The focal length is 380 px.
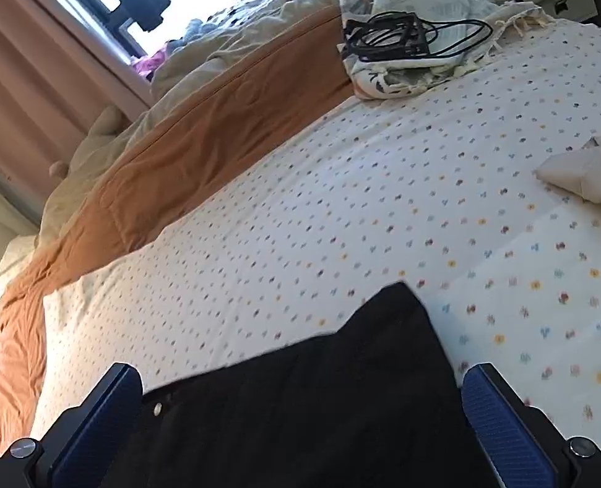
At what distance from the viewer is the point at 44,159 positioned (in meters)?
1.45

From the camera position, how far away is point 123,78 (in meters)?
1.30

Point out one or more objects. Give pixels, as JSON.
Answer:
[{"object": "black garment", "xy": [294, 458]}]

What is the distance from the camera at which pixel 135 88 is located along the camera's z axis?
52.42 inches

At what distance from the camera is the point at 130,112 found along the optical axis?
1.38 m

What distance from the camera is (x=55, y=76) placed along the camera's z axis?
1.24 metres

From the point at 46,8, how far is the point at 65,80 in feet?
1.10

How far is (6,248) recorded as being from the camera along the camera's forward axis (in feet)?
4.62

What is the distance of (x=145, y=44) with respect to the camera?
170.6 centimetres

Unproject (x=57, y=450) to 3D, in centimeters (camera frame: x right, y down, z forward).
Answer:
(-5.3, 4.4, 6.1)

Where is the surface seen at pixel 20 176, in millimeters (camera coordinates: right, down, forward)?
(-1354, -341, 1468)

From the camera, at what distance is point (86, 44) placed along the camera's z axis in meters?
1.19
